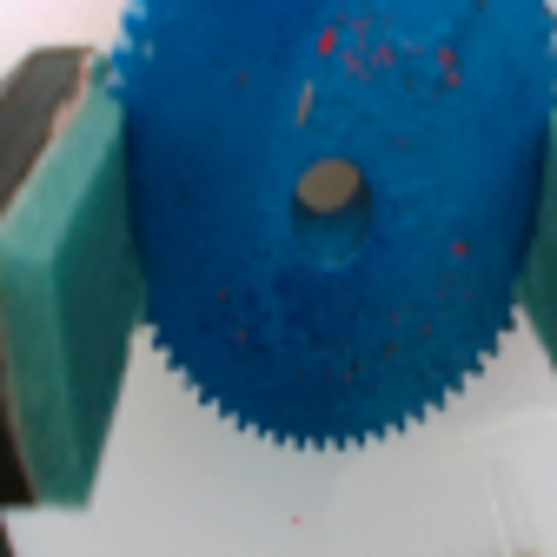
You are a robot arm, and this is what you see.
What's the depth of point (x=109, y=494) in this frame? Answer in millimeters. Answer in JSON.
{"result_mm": 210}

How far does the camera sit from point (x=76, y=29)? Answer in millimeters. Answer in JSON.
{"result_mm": 157}

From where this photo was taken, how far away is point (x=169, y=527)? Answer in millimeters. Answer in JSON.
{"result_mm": 217}

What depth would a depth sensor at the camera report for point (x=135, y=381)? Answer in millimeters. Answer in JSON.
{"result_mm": 192}

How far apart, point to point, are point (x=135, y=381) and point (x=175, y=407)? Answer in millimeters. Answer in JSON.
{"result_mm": 19}

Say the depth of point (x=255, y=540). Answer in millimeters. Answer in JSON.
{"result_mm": 221}

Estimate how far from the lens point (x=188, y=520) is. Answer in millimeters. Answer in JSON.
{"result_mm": 216}

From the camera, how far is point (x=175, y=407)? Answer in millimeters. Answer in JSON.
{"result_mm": 195}

